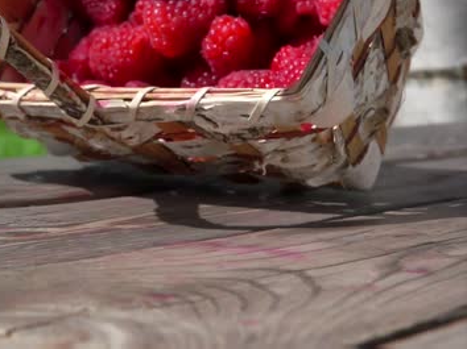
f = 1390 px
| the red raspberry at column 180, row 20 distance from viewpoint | 37.9 cm |
